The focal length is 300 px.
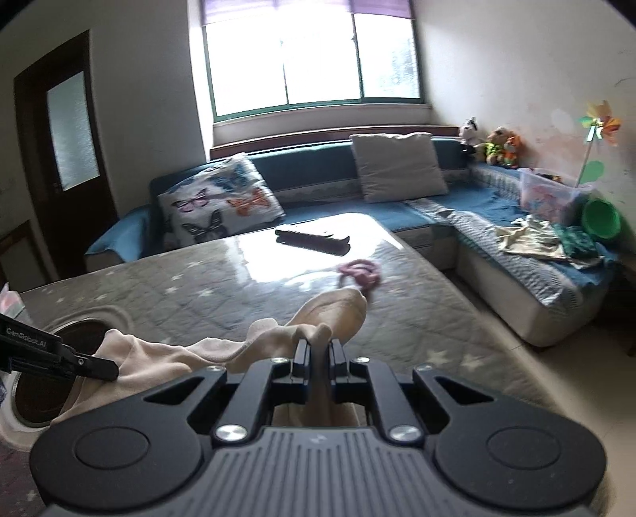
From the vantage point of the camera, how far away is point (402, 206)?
1.676 m

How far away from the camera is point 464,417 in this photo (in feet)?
0.187

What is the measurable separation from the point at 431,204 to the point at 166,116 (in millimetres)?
1822

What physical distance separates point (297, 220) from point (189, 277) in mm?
1176

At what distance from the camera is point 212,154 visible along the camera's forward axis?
6.345 feet

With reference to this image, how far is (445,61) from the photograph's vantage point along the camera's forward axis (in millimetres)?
1952

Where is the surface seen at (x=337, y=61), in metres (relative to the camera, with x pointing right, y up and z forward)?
(0.176, 1.987, 2.217)

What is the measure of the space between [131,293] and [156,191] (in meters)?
1.501

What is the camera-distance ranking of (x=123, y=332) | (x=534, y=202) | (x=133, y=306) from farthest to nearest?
(x=534, y=202) → (x=133, y=306) → (x=123, y=332)

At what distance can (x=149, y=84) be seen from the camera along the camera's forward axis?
1.437 meters

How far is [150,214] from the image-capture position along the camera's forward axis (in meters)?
1.608

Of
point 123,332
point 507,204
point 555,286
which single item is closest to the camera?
point 123,332

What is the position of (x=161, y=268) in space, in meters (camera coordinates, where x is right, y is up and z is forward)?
(-0.319, 0.015, 0.542)

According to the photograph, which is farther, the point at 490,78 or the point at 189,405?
the point at 490,78

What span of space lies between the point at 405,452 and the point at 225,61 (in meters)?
2.901

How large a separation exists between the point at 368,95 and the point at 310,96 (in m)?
0.560

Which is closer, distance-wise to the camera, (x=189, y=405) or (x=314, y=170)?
(x=189, y=405)

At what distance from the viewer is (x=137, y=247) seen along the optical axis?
1.366 metres

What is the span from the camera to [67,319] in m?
0.409

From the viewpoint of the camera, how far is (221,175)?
158.1cm

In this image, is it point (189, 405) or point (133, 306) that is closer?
point (189, 405)

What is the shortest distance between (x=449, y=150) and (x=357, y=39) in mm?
1462

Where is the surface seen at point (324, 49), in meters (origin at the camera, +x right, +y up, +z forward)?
(0.058, 2.089, 2.136)
